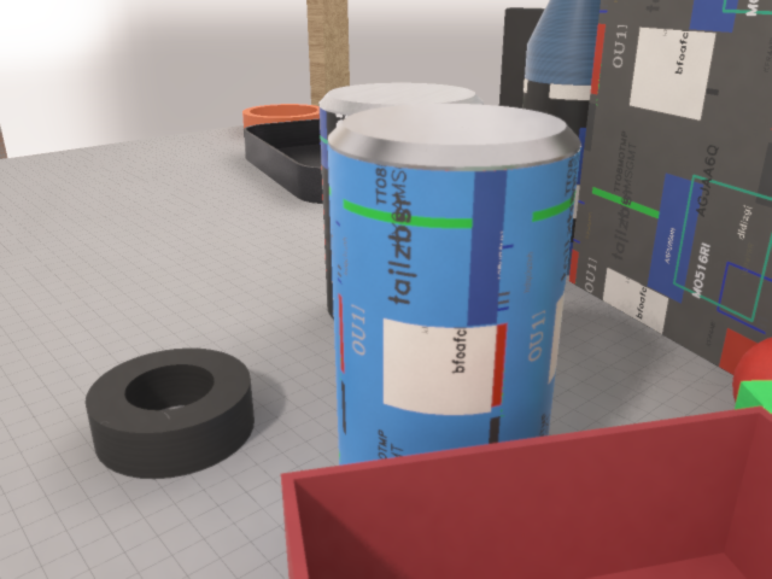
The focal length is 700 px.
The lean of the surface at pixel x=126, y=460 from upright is 0°.
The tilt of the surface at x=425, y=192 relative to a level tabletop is 90°.
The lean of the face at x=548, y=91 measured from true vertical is 0°.
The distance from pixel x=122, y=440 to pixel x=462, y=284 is 5.4 inches.
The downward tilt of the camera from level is 24°.
